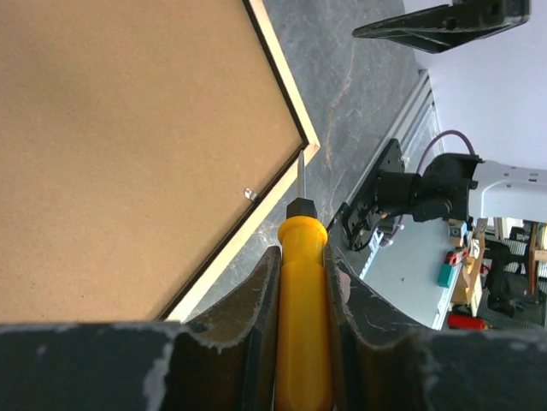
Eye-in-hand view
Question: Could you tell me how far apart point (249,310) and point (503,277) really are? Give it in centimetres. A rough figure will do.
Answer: 422 centimetres.

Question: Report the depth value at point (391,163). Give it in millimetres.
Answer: 585 millimetres.

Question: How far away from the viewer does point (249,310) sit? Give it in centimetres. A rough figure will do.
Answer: 9 centimetres.

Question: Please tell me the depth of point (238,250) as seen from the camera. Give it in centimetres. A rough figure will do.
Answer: 33 centimetres.

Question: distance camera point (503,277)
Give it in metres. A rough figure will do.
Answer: 3.53 metres.

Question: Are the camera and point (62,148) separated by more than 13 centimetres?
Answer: Yes.

